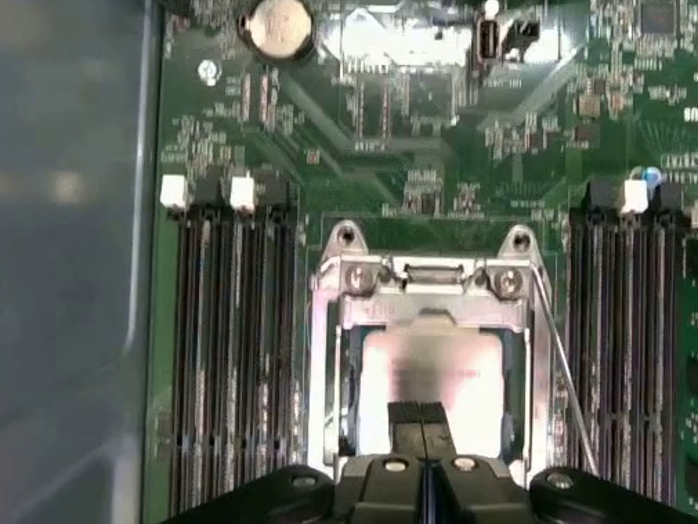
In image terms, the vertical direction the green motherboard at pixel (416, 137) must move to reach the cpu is down.
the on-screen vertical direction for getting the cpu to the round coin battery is up
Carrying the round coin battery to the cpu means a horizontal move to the right in the frame.
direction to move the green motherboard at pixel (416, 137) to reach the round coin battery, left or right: left
